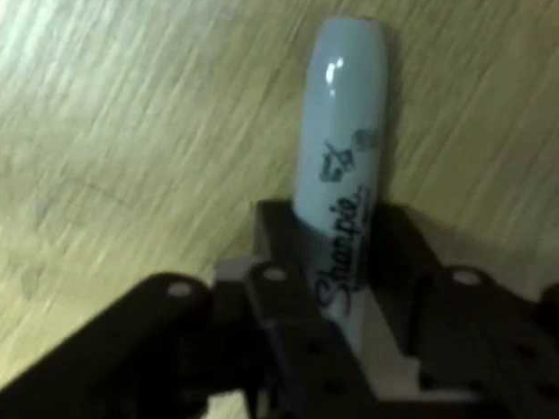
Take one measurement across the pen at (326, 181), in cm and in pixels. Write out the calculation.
Real span ~ 2.0 cm
Opposite edges: (294, 178), (378, 187)
Span in pixels = sqrt((378 - 294)**2 + (187 - 178)**2) = 84 px
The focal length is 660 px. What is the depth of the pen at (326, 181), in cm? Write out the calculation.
Distance from the camera = focal length * real span / span in pixels = 660 * 2.0 / 84 = 15.7 cm
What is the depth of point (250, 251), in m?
0.18
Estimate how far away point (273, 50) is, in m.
0.17
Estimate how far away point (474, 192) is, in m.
0.17
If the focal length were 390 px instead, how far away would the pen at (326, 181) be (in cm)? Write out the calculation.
Distance from the camera = focal length * real span / span in pixels = 390 * 2.0 / 84 = 9.3 cm
